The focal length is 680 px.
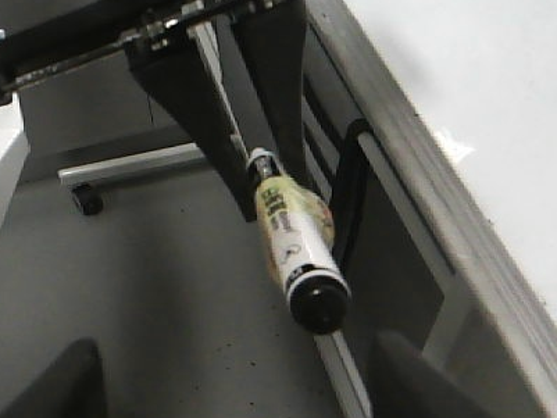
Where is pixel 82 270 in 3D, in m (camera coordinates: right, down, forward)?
(-0.384, 0.120, 1.318)

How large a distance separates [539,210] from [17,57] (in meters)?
0.20

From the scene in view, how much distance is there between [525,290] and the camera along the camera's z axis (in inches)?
10.12

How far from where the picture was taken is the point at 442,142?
0.30 meters

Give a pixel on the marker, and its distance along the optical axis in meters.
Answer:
(293, 245), 0.174 meters

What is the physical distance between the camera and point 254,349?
1183 millimetres

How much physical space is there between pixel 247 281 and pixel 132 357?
0.813 feet

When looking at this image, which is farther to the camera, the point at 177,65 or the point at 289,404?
the point at 289,404

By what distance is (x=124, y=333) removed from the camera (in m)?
1.23

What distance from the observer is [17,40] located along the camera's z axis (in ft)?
0.70

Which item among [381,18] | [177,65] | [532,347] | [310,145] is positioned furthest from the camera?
[310,145]

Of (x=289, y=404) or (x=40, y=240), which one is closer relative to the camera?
(x=289, y=404)

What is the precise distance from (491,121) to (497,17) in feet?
0.17

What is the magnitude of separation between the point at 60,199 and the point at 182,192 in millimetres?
266

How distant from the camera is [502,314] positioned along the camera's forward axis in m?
0.26

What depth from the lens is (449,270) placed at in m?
0.29

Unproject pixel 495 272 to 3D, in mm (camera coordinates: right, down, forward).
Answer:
(82, 24, 265)

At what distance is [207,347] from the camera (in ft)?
3.93
